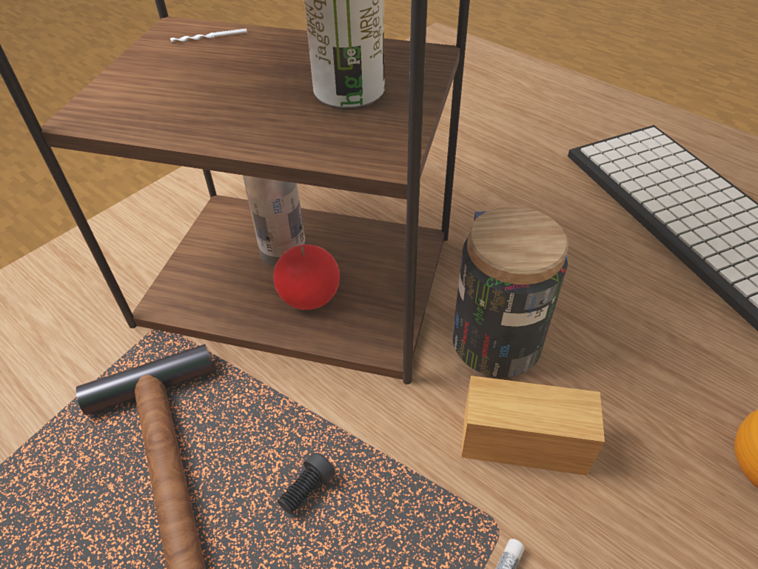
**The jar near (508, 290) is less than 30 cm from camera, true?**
no

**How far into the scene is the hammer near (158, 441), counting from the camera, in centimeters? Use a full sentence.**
The hammer near (158, 441) is at a depth of 47.7 cm.

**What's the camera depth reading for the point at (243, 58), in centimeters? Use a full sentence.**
The camera depth at the point at (243, 58) is 49.6 cm.

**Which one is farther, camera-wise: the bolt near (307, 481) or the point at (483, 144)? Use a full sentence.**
Of the pair the bolt near (307, 481) and the point at (483, 144), the one farther out is the point at (483, 144).

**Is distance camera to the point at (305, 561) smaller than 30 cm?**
no

